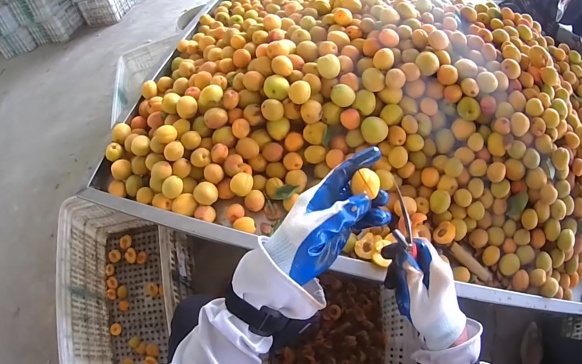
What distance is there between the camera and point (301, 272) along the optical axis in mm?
314

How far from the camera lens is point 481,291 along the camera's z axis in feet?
1.441

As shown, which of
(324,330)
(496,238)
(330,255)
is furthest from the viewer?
(324,330)

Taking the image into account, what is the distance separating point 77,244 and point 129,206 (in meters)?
0.423

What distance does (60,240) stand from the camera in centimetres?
67.8

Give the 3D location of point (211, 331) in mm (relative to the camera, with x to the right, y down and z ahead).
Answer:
(-90, 170, 318)

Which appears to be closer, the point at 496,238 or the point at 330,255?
the point at 330,255

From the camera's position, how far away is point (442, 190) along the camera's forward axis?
0.521 m

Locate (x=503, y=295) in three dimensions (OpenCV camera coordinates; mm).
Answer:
(382, 191, 433)

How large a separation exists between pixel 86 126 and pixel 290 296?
53.70 inches

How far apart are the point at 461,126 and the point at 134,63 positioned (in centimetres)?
118.2

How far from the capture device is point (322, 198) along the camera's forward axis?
12.89 inches

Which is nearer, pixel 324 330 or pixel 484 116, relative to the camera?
pixel 484 116

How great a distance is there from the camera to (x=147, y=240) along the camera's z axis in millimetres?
954

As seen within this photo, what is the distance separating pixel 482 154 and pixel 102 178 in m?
0.792

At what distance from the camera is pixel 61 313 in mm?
583

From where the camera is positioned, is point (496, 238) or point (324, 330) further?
point (324, 330)

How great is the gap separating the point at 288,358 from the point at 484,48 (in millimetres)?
848

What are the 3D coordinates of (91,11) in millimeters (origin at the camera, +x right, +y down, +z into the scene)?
(-1325, -1198, 1569)

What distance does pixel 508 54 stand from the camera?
502 millimetres

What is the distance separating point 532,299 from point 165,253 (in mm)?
798

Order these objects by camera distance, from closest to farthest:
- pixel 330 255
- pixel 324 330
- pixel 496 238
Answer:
pixel 330 255, pixel 496 238, pixel 324 330

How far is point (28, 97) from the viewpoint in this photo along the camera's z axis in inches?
53.10
